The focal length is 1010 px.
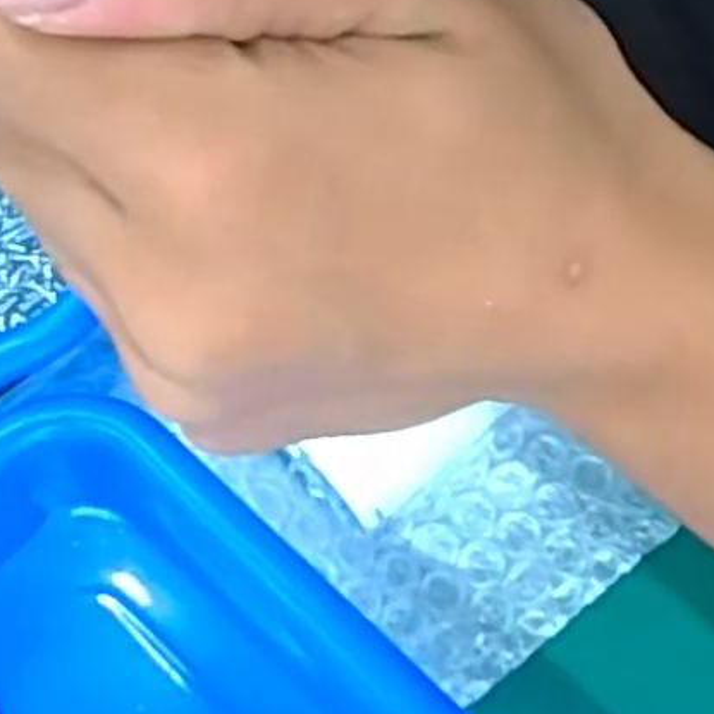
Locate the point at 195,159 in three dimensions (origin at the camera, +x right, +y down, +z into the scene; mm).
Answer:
(-18, -23, 114)

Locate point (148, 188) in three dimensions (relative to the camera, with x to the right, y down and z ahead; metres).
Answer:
(-0.024, -0.020, 0.118)

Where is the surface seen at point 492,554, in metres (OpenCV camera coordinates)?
(0.032, 0.045, 0.237)

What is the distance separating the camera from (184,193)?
0.116 m

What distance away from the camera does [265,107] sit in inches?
4.51

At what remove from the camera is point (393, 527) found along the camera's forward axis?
242 millimetres

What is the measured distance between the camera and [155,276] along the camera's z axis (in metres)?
0.125

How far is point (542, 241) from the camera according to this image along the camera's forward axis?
0.141 meters

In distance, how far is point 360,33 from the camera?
0.400 ft

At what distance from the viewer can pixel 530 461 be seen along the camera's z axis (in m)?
0.243

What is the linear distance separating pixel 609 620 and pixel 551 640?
14 millimetres

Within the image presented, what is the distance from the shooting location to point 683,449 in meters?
0.168

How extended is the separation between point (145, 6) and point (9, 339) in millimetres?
160

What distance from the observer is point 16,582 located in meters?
0.232

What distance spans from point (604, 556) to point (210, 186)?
0.506ft

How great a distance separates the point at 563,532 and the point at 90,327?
4.96 inches
